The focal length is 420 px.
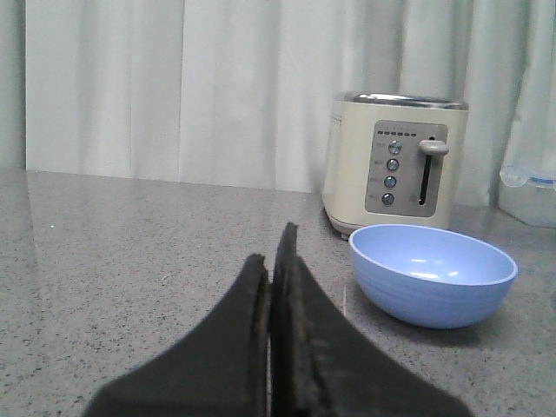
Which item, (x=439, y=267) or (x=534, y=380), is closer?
(x=534, y=380)

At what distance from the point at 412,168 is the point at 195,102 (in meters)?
0.408

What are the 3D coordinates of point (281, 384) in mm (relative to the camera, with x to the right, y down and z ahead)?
(1, 38, 84)

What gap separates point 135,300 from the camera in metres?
0.353

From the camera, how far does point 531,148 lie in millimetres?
741

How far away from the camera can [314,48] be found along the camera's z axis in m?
0.720

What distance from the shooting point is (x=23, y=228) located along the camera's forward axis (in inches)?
19.63

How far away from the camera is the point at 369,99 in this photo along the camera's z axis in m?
0.479

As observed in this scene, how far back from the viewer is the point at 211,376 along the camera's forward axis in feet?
0.203

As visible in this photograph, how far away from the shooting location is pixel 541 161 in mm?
748

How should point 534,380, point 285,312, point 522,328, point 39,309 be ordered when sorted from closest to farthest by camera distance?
point 285,312, point 534,380, point 39,309, point 522,328

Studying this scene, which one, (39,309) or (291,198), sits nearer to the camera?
(39,309)

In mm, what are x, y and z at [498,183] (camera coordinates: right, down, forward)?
(381, -9, 745)

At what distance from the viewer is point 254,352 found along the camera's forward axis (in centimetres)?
7.4

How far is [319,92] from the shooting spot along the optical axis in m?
0.734

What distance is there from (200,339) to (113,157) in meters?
0.754

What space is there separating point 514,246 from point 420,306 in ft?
1.041

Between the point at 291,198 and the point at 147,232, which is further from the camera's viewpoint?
the point at 291,198

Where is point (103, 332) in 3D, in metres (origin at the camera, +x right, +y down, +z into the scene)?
(-0.125, 0.102, 0.306)

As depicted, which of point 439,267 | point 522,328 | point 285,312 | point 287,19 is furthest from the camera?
point 287,19

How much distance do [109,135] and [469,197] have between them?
647 mm

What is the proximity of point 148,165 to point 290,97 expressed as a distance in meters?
0.283

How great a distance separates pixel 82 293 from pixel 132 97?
46.2cm
